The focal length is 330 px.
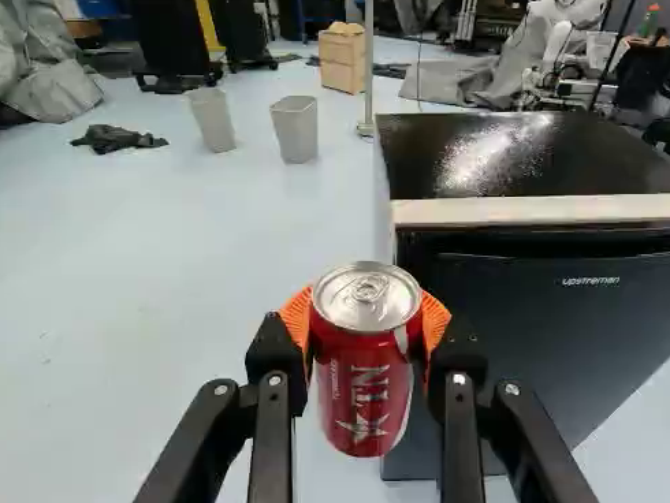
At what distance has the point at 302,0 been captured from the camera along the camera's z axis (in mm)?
5944

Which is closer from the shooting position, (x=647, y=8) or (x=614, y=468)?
(x=614, y=468)

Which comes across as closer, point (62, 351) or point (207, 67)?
point (62, 351)

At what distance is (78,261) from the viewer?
5.193ft

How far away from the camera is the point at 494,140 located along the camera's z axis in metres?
0.554

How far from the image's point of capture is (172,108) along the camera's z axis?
3.363m

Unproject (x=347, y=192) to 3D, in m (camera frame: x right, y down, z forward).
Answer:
(0.083, -0.359, 1.967)

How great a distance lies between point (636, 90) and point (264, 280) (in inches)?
124.34

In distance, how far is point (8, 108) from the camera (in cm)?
312.2

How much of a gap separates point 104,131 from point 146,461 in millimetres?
2556

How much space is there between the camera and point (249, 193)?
2021 millimetres

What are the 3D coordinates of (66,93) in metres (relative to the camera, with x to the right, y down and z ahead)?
(-2.546, -1.508, 3.311)

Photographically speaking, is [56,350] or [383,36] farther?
[383,36]

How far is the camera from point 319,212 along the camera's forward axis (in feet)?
5.969

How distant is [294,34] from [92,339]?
7054 millimetres

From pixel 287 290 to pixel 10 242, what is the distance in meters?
1.446

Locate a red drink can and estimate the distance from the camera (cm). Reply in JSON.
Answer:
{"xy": [368, 383], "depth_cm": 16.6}

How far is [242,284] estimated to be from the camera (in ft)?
4.651
